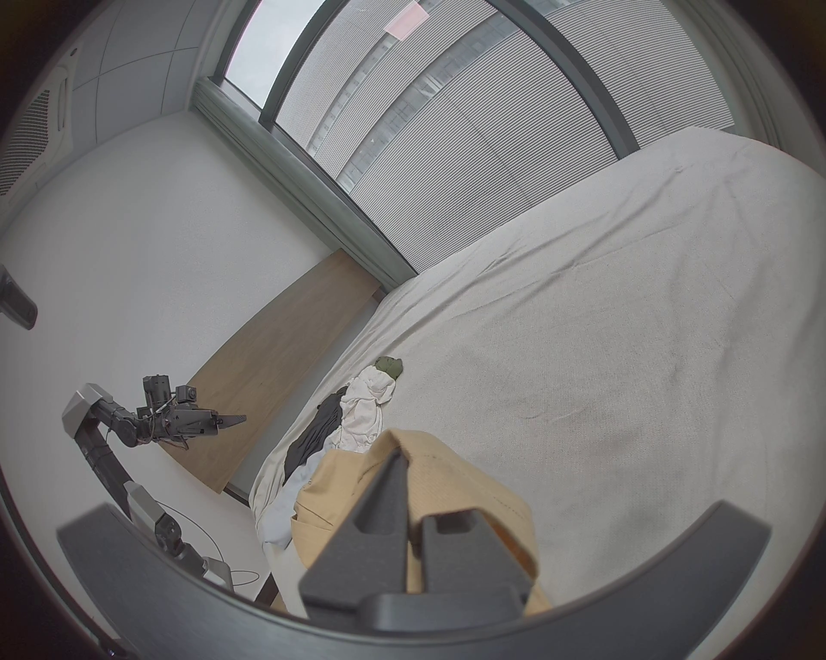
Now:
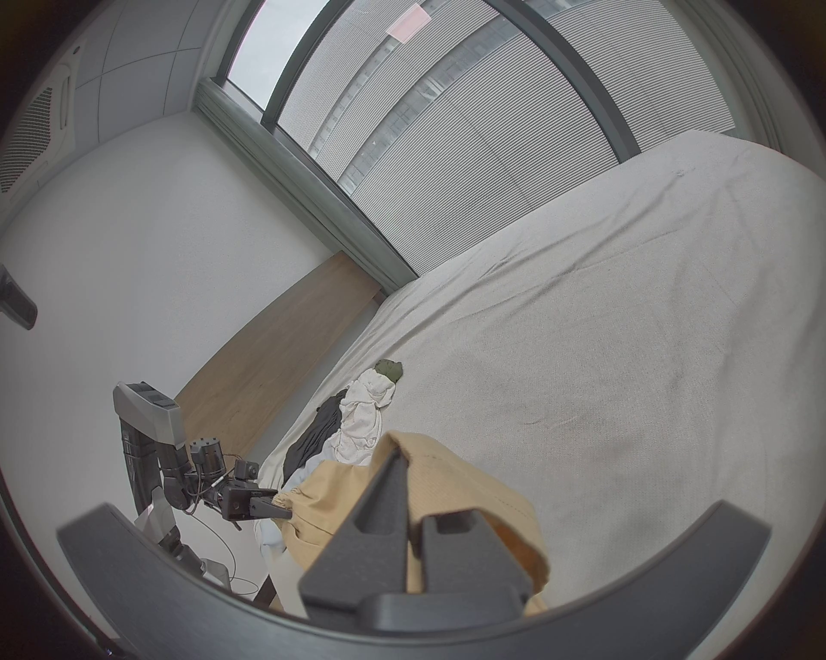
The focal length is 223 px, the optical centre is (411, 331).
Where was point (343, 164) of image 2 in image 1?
[341, 162]
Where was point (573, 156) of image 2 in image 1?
[572, 152]
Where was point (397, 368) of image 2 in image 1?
[397, 364]
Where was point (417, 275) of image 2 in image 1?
[416, 272]
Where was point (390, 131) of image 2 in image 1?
[388, 128]
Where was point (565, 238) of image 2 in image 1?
[564, 234]
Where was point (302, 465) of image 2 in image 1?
[303, 463]
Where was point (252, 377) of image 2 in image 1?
[253, 375]
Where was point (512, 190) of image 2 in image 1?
[511, 187]
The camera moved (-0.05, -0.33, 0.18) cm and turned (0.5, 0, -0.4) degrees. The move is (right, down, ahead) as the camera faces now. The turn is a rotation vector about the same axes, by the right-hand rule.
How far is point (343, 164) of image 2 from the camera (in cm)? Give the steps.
Same point in image 1: (341, 162)
Lens distortion: too large to triangulate
Estimated depth ≈ 120.9 cm
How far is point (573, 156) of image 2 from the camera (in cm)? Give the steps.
Same point in image 1: (572, 152)
Lens distortion: too large to triangulate
Estimated depth ≈ 73.0 cm
